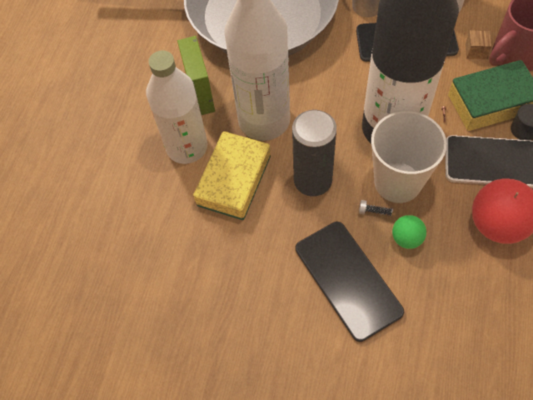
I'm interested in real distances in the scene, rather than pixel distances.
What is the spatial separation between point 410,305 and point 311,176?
0.665 ft

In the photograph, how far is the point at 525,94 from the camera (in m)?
0.89

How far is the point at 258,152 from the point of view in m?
0.87

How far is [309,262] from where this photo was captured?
818 millimetres

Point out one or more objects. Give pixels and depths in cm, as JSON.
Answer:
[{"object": "bottle", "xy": [176, 109], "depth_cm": 79.3}, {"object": "box", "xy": [196, 72], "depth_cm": 87.5}]

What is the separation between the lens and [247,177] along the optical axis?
0.85 meters

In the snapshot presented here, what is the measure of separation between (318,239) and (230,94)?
27.3 centimetres

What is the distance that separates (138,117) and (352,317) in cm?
42.8

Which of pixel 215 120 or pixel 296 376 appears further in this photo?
pixel 215 120

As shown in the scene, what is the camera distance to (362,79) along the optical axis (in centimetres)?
95.8

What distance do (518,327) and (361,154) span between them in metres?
0.30

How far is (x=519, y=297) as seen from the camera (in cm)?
79.0

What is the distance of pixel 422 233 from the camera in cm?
79.9

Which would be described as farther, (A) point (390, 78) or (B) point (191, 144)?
(B) point (191, 144)

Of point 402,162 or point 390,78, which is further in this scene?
point 402,162

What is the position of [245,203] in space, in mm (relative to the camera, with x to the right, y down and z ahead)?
(-28, 5, 837)

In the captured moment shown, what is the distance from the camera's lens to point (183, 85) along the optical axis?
0.79 metres

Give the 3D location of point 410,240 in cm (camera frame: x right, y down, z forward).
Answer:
(18.0, 5.0, 79.7)
